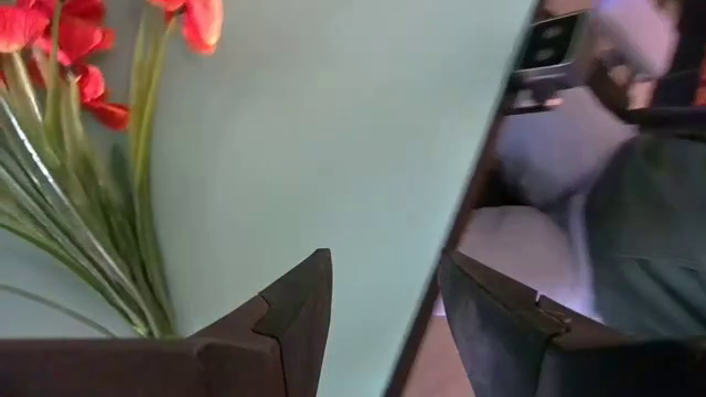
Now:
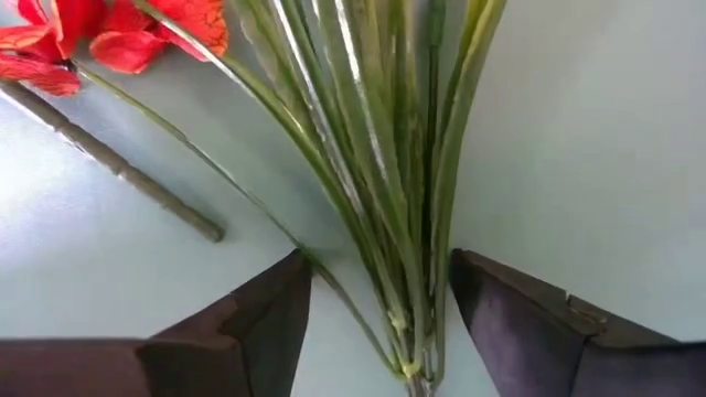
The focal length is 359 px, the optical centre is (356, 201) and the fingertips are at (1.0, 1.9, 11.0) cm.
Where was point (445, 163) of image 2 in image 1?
[141, 215]
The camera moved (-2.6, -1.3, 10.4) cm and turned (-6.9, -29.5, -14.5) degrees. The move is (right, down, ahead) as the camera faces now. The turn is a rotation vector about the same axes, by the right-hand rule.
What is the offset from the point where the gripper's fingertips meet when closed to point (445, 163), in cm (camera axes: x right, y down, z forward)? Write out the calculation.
In image 1: (141, 215)
Lens distortion: small
With the camera's turn undone = (141, 215) rotated by (6.9, 29.5, 14.5) degrees = (353, 147)
Shift in x = 353 - 445 = -92 px
Pixels from centre = 353 - 356 = -3 px
Depth = (focal length * move right - pixels from centre * move ahead) / shift = (359 * (-2.6) - (-3) * 10.4) / (-92) = (-933.4 - (-31.2)) / (-92) = -902.2 / (-92) = 9.8 cm
Right of the camera = (x - centre x) * depth / focal length = (445 - 356) * 9.8 / 359 = 2.4 cm
Down from the camera = (y - centre y) * depth / focal length = (163 - 201) * 9.8 / 359 = -1.0 cm
Offset = (right, down, depth) - fingertips = (2.4, -1.0, 9.8) - (1.0, 1.9, 11.0) = (1.4, -2.9, -1.2) cm
Would the fingertips close on that exact spot? no
